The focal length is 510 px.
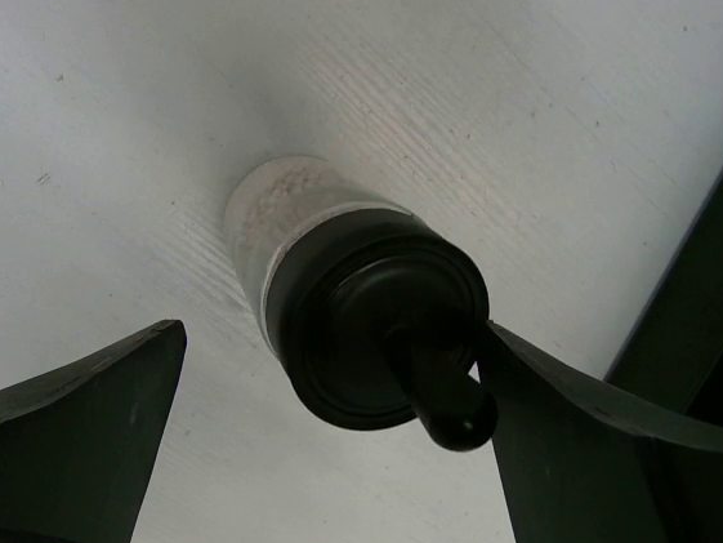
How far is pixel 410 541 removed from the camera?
300 mm

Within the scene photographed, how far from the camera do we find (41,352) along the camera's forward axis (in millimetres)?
245

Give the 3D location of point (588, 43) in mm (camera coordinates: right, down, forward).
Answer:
(102, -102, 228)

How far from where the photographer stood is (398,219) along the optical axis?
5.36 inches

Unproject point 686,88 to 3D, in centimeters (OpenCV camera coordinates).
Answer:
(15.2, -8.6, 23.8)

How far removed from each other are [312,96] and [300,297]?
5.11 inches

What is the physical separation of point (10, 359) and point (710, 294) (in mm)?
337

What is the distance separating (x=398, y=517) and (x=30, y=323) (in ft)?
0.741

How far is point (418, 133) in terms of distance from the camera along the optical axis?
0.762 ft

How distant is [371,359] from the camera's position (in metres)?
0.133

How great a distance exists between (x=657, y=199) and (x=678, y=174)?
0.048 ft

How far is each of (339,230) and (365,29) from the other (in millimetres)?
126

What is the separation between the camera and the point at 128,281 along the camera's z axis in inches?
9.42

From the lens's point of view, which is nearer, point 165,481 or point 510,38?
point 510,38

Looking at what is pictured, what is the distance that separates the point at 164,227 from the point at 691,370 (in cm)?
25.0

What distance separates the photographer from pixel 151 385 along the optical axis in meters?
0.126

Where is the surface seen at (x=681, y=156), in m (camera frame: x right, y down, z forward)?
(0.155, -0.056, 0.247)

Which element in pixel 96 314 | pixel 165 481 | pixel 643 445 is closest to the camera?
pixel 643 445

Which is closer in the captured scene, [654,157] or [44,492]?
[44,492]

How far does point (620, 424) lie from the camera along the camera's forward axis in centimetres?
7.6

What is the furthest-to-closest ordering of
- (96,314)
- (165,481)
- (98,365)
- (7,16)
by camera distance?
(165,481) > (96,314) > (7,16) > (98,365)

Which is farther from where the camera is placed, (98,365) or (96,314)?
(96,314)

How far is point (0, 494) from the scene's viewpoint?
0.071 m
